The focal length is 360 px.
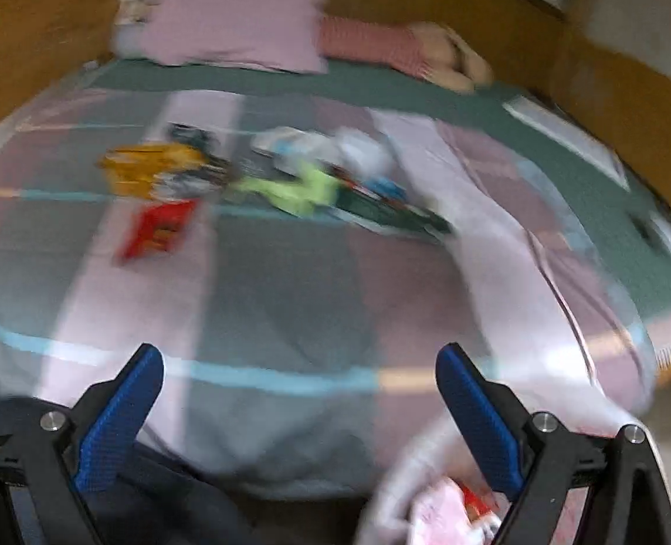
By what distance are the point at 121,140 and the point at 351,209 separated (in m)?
0.362

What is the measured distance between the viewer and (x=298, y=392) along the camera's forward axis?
259mm

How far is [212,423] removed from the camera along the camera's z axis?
0.231m

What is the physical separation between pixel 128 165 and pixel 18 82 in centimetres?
46.5

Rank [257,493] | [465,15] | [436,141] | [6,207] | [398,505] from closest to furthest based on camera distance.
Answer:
[398,505] < [257,493] < [6,207] < [436,141] < [465,15]

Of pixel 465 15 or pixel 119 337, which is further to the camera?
pixel 465 15

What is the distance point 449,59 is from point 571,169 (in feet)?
1.861

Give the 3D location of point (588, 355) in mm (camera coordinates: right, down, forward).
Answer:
(306, 104, 347)

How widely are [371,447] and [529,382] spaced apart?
174 mm

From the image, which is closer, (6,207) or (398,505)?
(398,505)

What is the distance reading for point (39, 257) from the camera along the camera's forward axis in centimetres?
27.4

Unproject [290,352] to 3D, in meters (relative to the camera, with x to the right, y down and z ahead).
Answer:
(-0.035, 0.064, 0.281)

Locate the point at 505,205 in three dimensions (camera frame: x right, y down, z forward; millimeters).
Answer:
(279, -105, 536)

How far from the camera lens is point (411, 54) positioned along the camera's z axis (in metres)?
1.028

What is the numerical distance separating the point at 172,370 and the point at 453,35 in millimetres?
1345

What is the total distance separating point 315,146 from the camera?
417mm

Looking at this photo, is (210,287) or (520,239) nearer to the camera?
(210,287)

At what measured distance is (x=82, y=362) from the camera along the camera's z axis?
22.2cm

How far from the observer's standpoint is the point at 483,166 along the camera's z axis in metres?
0.622

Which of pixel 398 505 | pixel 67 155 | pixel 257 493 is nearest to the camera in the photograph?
pixel 398 505

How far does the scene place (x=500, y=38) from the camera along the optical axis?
1.307 meters

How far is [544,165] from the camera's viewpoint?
74.6 cm

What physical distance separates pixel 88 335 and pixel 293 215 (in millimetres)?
253
